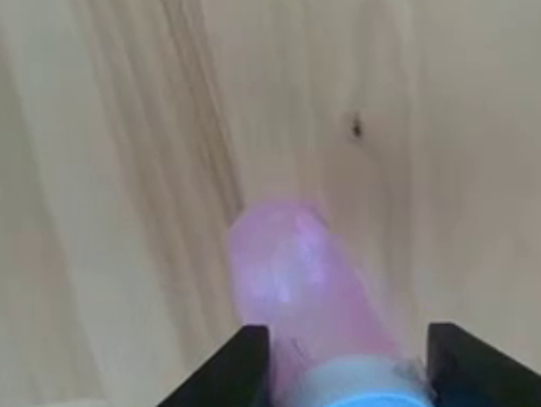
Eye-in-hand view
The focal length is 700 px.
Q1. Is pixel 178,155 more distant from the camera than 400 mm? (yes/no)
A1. No.

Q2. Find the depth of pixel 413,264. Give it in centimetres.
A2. Around 16.6 cm.

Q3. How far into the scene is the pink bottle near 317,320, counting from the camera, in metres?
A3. Around 0.110 m.

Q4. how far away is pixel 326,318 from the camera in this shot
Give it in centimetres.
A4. Around 11.1 cm.

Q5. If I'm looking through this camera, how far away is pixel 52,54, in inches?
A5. Around 6.4 in.

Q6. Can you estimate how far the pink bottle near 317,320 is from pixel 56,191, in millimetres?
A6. Around 86 mm.

